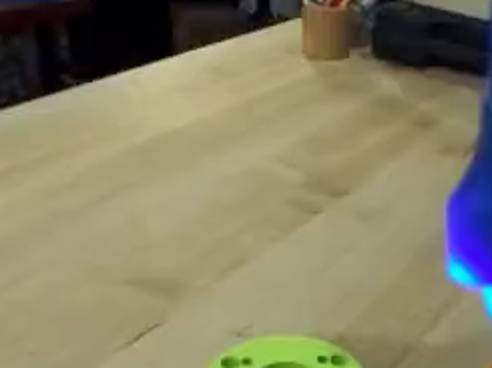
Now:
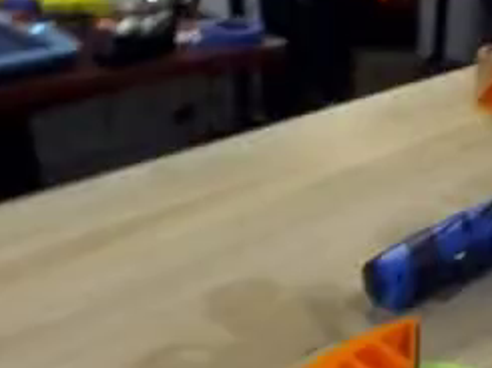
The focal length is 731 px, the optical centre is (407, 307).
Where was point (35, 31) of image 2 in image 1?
out of view
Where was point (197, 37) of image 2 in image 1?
out of view
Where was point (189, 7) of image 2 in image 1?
out of view
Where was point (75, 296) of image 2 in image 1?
out of view
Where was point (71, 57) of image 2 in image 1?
out of view
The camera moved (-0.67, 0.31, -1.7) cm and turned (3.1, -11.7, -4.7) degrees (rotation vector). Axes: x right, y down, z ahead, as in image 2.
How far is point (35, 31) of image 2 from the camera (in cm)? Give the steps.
Match in image 1: out of view, so can't triangulate
Estimated depth: about 135.5 cm
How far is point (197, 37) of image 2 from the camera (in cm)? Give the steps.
Match in image 1: out of view, so can't triangulate
Estimated depth: about 152.4 cm
